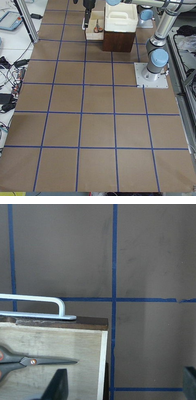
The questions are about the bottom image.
> Looking at this frame, should the TCP go left to align with the scissors at pixel column 2, row 363?
yes
> gripper to the white bar handle at pixel column 23, row 297: go left or go right?
left
> What advance is still needed to bring the fingertips level with the scissors at pixel column 2, row 363?
0.185 metres
